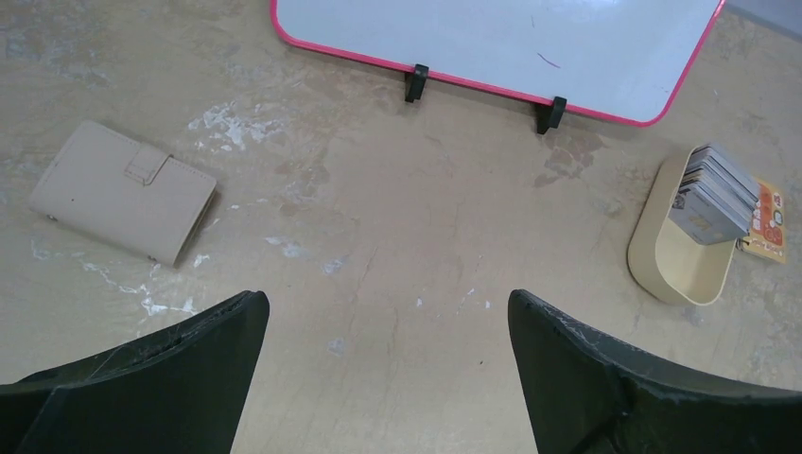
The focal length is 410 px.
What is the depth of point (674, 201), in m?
0.458
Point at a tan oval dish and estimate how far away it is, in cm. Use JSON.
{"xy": [676, 270], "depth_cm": 48.0}
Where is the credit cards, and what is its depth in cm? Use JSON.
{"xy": [714, 194], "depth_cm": 43.6}
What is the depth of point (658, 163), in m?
0.501
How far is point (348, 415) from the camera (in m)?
0.343
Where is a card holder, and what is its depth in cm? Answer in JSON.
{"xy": [123, 192], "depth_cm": 30.0}
